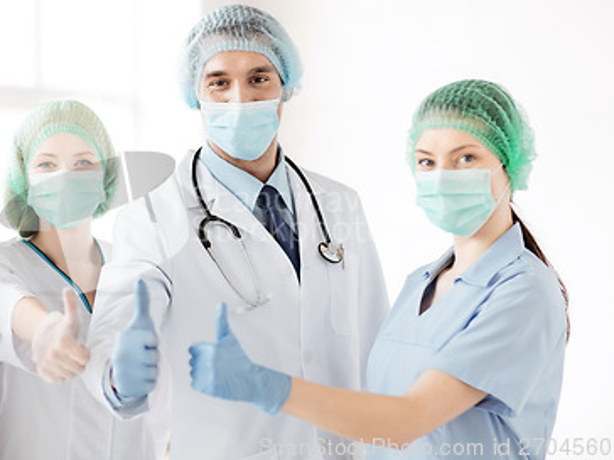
Nearer to camera: the green surgical cap near [479, 123], or the teal surgical cap near [34, 140]?
green surgical cap
Nearer to camera: the blue latex glove near [135, 353], or the stethoscope near [236, 235]?
blue latex glove
Give me the width of the teal surgical cap near [34, 140], please. Give it in metres. Just the number.
0.21
Depth reading at the surgical mask near [457, 199] in metres? Just the number.
1.90
